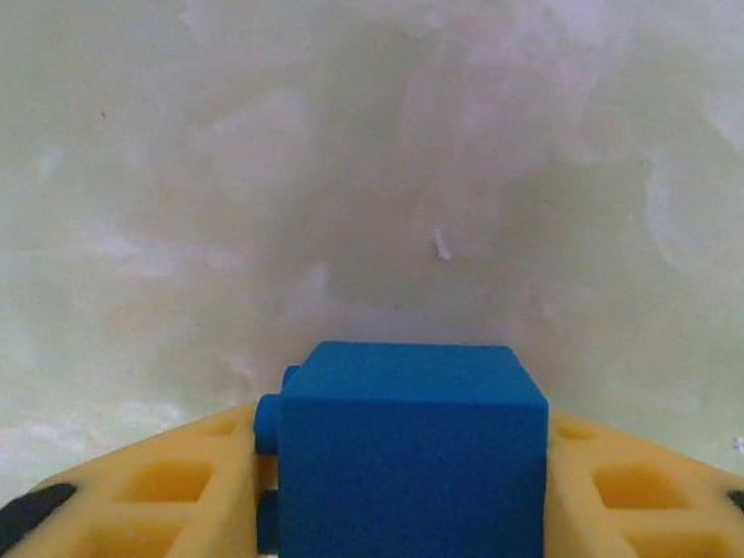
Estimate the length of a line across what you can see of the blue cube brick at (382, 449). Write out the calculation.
Real size ≈ 4.0 cm
Edges: (268, 449), (545, 449)
Size in pixels = 545 - 268 = 277 px
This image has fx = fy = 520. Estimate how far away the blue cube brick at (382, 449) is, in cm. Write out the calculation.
Depth = focal length × real size / size in pixels = 520 × 4.0 / 277 = 7.5 cm
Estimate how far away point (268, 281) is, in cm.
10.5
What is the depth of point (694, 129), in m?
0.10
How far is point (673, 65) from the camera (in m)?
0.10
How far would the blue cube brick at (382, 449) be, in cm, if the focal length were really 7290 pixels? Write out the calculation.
Depth = focal length × real size / size in pixels = 7290 × 4.0 / 277 = 105.3 cm
